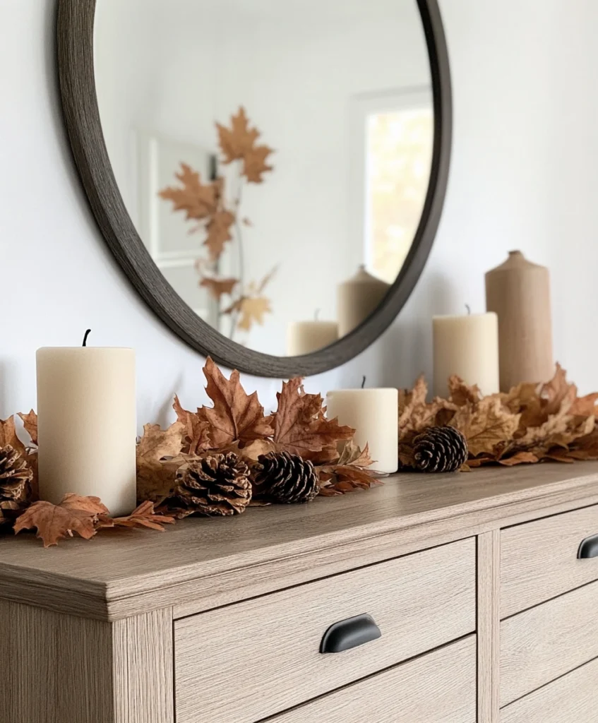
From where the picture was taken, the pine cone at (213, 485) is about 1.16 m away.
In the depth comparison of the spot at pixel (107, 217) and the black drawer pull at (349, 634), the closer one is the black drawer pull at (349, 634).
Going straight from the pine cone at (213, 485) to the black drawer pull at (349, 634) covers 0.17 m.
